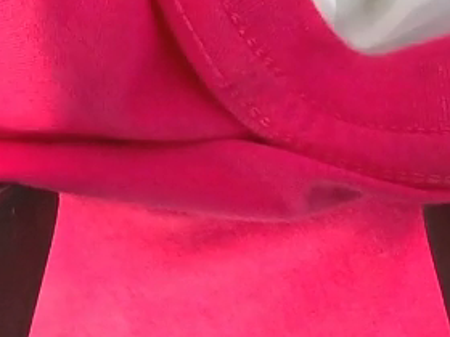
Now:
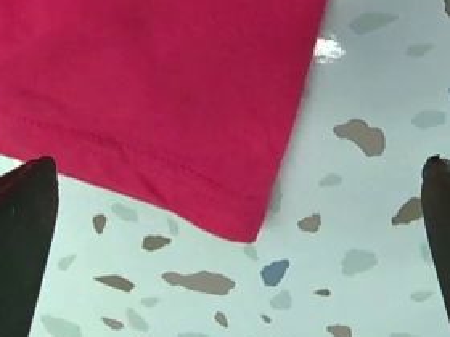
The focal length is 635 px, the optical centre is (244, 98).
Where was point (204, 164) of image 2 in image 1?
out of view
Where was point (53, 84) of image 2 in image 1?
out of view
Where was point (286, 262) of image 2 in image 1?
out of view
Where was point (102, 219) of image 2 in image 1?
out of view
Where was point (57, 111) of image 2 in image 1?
out of view
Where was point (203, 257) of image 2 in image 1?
out of view
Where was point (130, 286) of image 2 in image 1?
out of view
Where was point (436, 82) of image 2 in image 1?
out of view
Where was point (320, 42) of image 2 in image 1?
out of view
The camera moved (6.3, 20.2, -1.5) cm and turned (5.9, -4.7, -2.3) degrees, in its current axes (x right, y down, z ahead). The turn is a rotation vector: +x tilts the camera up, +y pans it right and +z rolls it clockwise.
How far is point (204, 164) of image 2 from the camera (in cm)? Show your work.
Match in image 1: out of view, so can't triangulate
Estimated depth ~ 24.3 cm
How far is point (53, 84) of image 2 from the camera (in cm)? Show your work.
Match in image 1: out of view, so can't triangulate
Estimated depth ~ 24.1 cm
